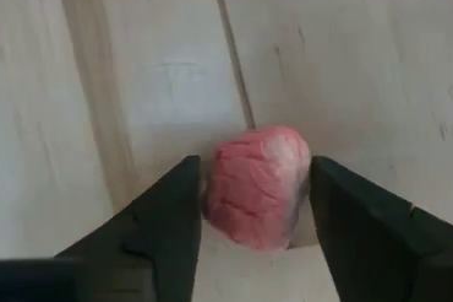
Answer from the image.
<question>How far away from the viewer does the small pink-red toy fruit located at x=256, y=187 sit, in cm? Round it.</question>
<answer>10 centimetres or so.</answer>
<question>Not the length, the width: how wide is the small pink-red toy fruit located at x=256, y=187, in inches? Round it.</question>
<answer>I'd put it at 1 inch.</answer>
